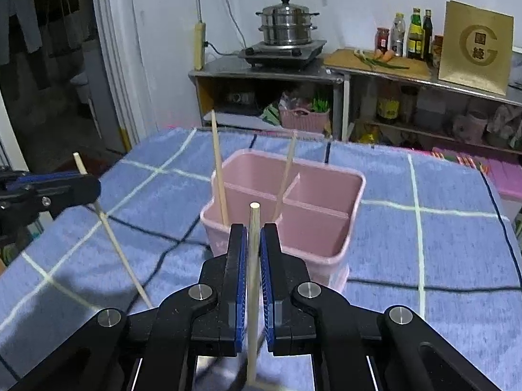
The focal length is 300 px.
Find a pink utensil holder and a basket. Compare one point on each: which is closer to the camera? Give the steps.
Pink utensil holder: pixel (322, 195), depth: about 30.9 cm
Basket: pixel (301, 120), depth: about 127.0 cm
Comparison: 30.9 < 127.0
Answer: pink utensil holder
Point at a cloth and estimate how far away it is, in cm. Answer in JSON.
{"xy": [434, 244], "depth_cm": 34.1}
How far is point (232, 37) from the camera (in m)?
1.615
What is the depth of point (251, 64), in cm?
131.2
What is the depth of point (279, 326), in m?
0.068
